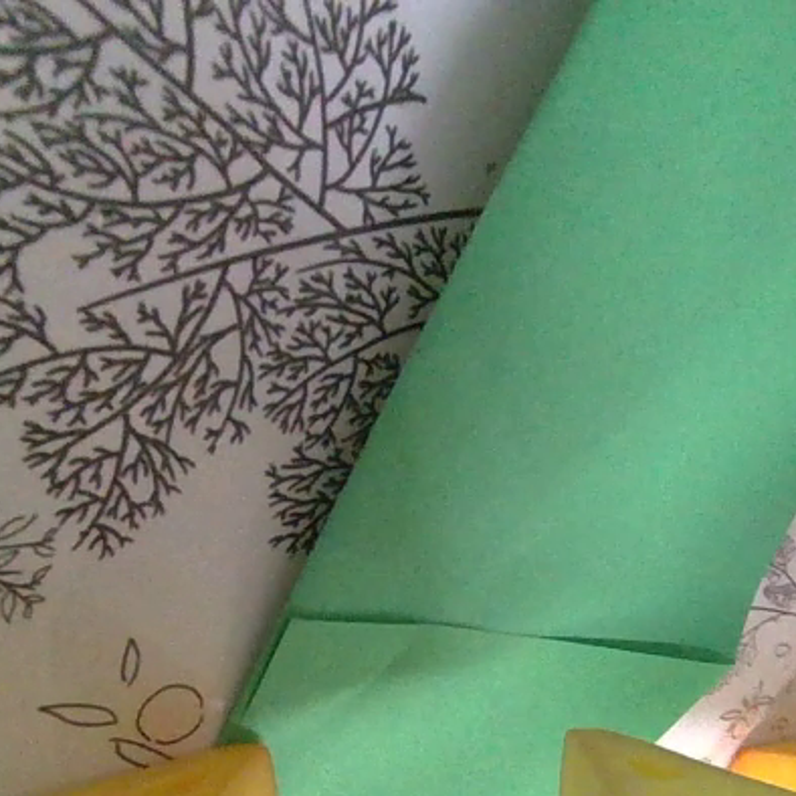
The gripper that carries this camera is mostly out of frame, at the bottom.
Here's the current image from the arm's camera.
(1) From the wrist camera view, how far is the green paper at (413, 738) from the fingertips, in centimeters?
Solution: About 0.9 cm.
